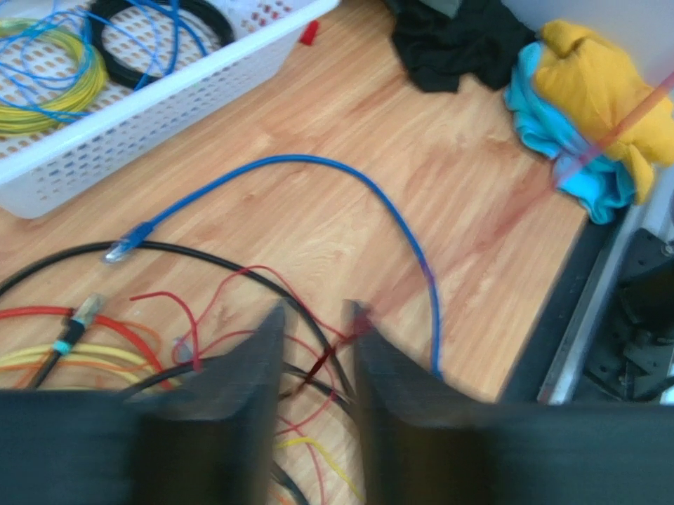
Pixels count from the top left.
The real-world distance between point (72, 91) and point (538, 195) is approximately 45.2 cm.
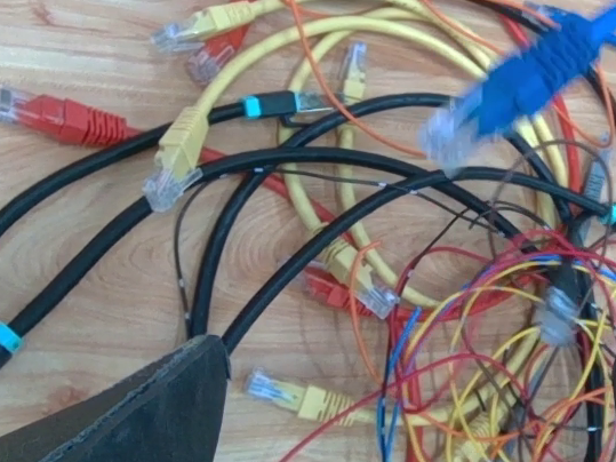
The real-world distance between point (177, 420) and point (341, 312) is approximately 19.0 cm.
